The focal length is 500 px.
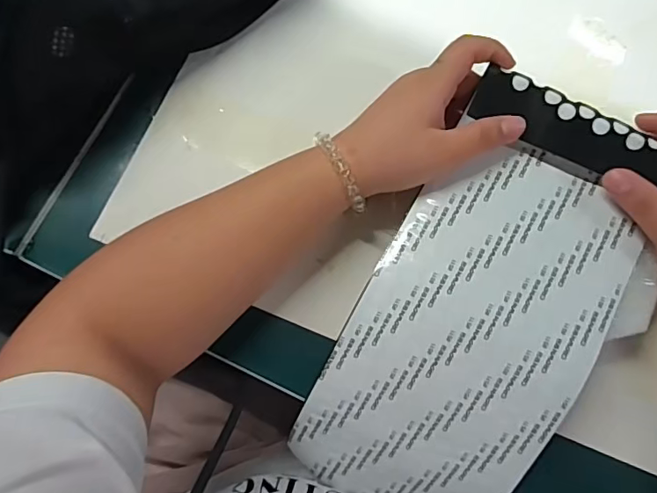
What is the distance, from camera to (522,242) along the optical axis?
0.982 feet

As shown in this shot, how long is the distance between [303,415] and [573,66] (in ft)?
1.057

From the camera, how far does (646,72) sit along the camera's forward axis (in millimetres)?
361

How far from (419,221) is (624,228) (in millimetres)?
125

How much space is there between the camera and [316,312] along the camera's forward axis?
0.343 m

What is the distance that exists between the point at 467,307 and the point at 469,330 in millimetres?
14

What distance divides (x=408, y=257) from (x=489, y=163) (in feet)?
0.261

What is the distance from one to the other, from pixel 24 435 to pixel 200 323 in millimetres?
106

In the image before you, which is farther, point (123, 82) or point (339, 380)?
point (123, 82)

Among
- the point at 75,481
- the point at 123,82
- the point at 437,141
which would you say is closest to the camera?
the point at 75,481

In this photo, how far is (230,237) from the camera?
296mm

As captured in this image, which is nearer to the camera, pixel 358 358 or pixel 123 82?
pixel 358 358

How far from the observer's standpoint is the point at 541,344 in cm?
28.7

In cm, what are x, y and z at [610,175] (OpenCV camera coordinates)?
(16.9, -4.3, 29.0)

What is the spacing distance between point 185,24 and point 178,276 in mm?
198

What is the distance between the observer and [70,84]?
0.338m

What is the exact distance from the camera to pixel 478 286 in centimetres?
29.6

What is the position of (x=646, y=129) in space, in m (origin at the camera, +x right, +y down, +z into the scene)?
(0.193, -0.071, 0.292)

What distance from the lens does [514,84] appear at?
298mm

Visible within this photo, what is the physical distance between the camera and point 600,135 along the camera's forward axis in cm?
29.1

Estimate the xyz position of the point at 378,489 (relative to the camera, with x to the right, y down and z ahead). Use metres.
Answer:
(0.034, 0.163, 0.338)

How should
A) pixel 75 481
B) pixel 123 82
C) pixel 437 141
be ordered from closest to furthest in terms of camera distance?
pixel 75 481 → pixel 437 141 → pixel 123 82
